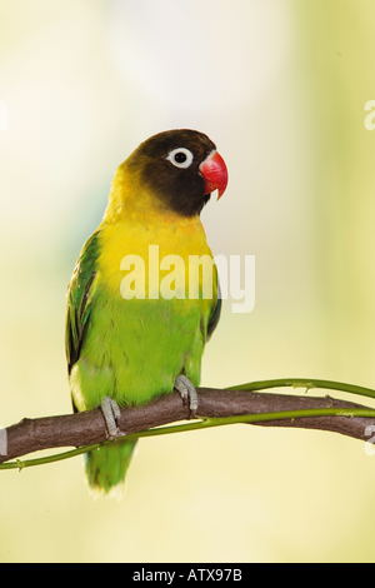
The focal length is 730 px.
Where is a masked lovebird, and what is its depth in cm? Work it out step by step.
Pixel: (139, 290)
Endpoints: (99, 488), (181, 130)
Apparent size = √((181 − 99)² + (488 − 130)²) = 367 px
Physical size ≈ 14.0 cm
Distance from the camera = focal length × physical size / apparent size = 730 × 14.0 / 367 = 27.8 cm
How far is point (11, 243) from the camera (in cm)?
31.9
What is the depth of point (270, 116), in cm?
34.8
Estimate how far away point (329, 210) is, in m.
0.359
